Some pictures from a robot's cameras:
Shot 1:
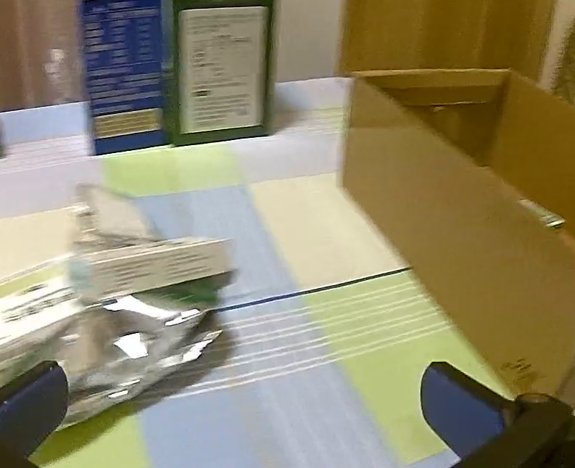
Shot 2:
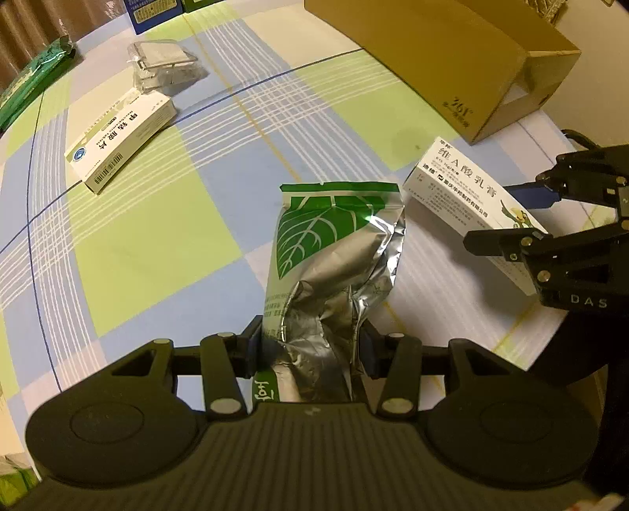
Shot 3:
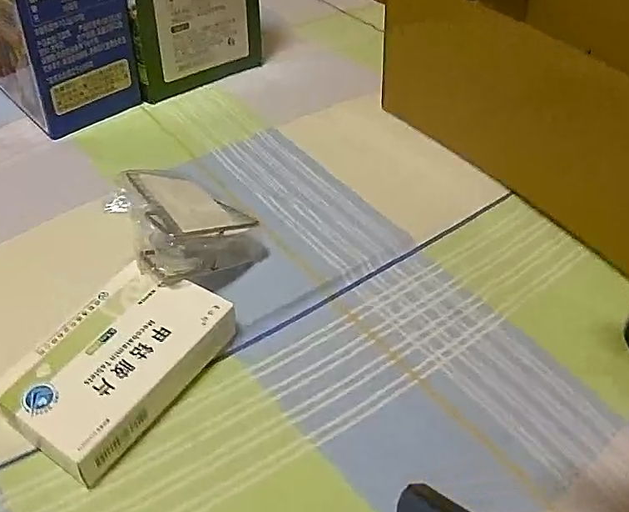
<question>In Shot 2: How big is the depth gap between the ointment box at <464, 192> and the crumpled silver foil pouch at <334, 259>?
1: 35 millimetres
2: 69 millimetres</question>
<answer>1</answer>
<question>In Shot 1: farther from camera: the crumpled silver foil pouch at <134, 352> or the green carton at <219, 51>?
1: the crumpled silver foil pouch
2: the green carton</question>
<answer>2</answer>
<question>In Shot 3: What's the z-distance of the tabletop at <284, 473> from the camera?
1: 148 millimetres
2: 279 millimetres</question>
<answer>2</answer>
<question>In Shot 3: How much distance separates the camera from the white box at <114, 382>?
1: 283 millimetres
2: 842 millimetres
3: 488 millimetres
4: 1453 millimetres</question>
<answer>1</answer>
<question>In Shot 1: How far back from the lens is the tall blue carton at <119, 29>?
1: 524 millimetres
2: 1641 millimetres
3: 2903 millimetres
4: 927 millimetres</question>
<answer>1</answer>
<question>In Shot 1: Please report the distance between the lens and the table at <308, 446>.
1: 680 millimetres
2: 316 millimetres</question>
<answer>2</answer>
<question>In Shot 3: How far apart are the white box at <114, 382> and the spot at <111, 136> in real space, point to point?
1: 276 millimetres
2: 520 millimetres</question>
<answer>1</answer>
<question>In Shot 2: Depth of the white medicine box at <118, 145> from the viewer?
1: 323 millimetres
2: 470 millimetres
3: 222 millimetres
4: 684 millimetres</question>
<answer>3</answer>
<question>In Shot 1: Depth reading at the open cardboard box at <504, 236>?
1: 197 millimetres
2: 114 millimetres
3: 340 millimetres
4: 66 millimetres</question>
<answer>3</answer>
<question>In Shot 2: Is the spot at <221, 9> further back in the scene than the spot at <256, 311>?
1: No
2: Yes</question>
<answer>2</answer>
